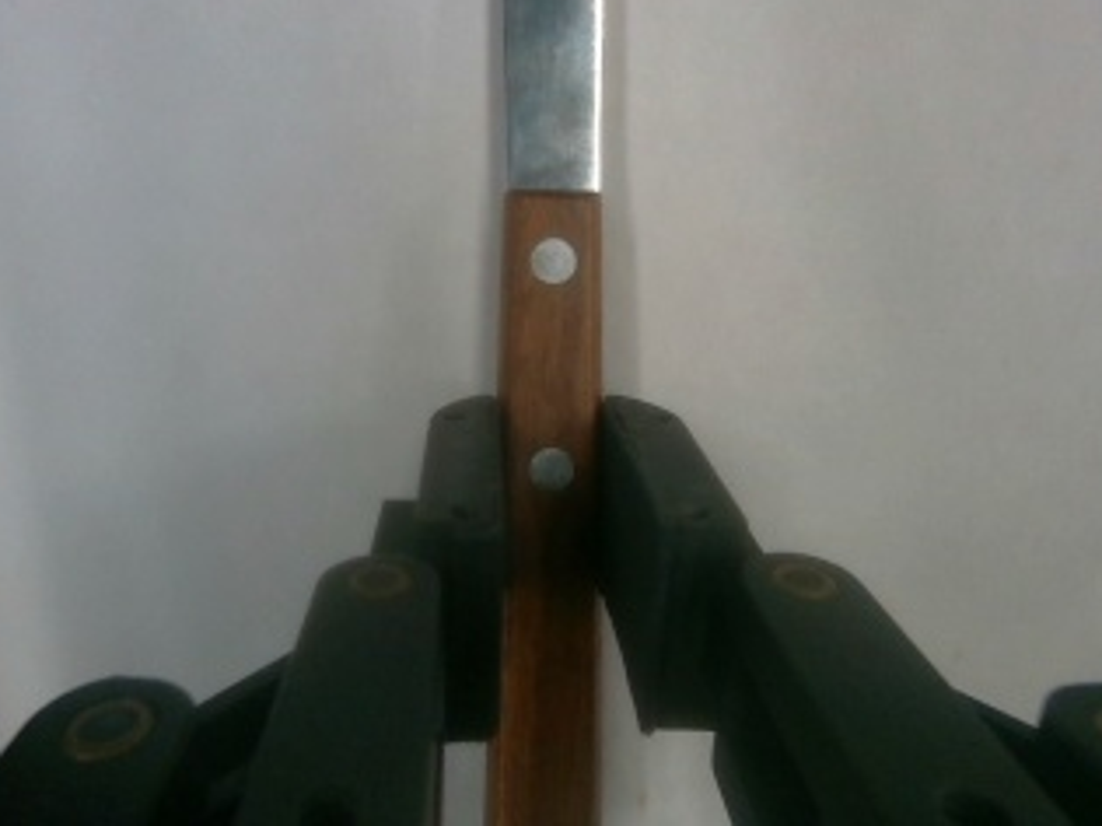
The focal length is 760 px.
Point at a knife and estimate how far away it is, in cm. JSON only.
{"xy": [547, 337], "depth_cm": 9.0}
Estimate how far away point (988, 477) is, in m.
0.11
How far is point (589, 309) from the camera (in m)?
0.09
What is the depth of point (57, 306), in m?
0.12
